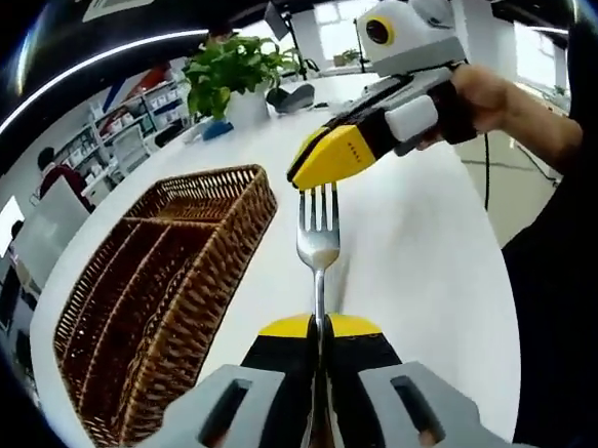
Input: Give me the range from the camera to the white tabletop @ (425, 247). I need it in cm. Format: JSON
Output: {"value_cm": 16.7}
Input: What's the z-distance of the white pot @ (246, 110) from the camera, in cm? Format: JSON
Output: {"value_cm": 57.7}
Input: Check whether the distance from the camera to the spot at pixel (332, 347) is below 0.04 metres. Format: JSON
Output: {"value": false}
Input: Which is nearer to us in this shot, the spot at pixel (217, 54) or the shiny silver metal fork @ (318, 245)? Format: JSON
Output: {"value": "shiny silver metal fork @ (318, 245)"}
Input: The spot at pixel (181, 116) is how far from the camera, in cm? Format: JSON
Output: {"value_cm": 389.1}
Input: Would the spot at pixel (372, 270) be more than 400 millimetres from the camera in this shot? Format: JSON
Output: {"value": false}
